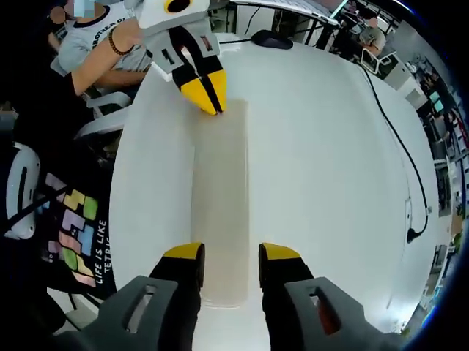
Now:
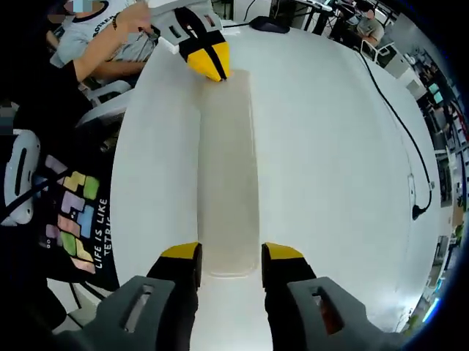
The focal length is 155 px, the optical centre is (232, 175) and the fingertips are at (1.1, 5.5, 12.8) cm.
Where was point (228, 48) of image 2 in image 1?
[225, 77]
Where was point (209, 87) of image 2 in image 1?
[204, 119]
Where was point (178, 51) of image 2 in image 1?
[172, 79]
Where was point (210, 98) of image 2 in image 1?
[205, 131]
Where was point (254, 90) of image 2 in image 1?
[252, 122]
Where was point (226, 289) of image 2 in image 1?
[222, 317]
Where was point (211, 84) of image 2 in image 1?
[206, 116]
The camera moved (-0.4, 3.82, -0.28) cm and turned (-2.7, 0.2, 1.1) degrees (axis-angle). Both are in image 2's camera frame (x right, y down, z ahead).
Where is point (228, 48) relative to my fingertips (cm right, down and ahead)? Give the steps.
Same point in image 1: (225, 77)
Lens distortion: too large to triangulate
Depth ~ 14.1 cm
Right of the camera ~ -0.5 cm
Down from the camera ~ -15.4 cm
From the fingertips = (right, down, depth) - fingertips = (-0.5, -15.4, 14.1) - (1.1, 5.5, 12.8) = (-1.6, -20.9, 1.3) cm
Is that point where the fingertips would close? no
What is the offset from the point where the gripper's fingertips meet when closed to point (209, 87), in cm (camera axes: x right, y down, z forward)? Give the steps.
Same point in image 1: (204, 119)
Lens distortion: too large to triangulate
Depth ~ 16.2 cm
Right of the camera ~ -2.8 cm
Down from the camera ~ -10.5 cm
From the fingertips = (right, down, depth) - fingertips = (-2.8, -10.5, 16.2) - (1.1, 5.5, 12.8) = (-3.9, -16.0, 3.4) cm
Is that point where the fingertips would close? no
